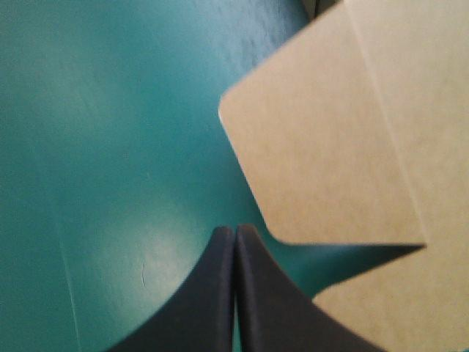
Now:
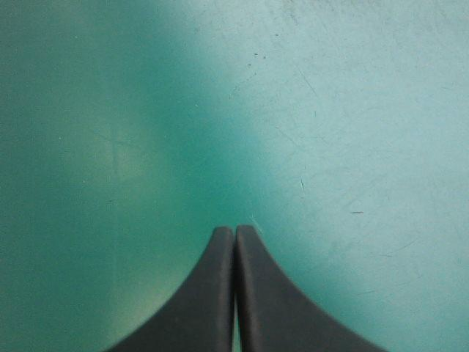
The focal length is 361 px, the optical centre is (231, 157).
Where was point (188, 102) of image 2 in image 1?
[139, 167]
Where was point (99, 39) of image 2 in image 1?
[16, 82]
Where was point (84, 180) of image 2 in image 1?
[33, 262]
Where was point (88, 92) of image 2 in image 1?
[16, 154]
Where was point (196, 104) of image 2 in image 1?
[148, 170]
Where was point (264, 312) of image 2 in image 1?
on the gripper
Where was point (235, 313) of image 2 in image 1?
on the gripper
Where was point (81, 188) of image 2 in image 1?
[31, 271]
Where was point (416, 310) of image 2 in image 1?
out of view
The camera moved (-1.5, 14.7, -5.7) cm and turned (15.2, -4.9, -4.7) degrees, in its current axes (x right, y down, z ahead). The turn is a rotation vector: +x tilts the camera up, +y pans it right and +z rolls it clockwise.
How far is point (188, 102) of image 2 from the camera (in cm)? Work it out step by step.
Match in image 1: (139, 167)
Lens distortion: small
With the camera's turn undone = (139, 167) rotated by (-15.2, 4.9, 4.7) degrees = (164, 258)
Shift in y = 258 - 102 = 156 px
Pixels from centre = 258 - 157 = 101 px
Depth = (focal length · move down - pixels from centre · move ahead) / shift = (361 · 14.7 - 101 · (-5.7)) / 156 = (5306.7 - (-575.7)) / 156 = 5882.4 / 156 = 37.7 cm
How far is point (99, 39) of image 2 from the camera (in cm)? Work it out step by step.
Match in image 1: (16, 82)
Lens distortion: small
With the camera's turn undone = (16, 82) rotated by (-15.2, 4.9, 4.7) degrees = (63, 165)
Shift in y = 165 - 39 = 126 px
Pixels from centre = 165 - 157 = 8 px
Depth = (focal length · move down - pixels from centre · move ahead) / shift = (361 · 14.7 - 8 · (-5.7)) / 126 = (5306.7 - (-45.6)) / 126 = 5352.3 / 126 = 42.5 cm
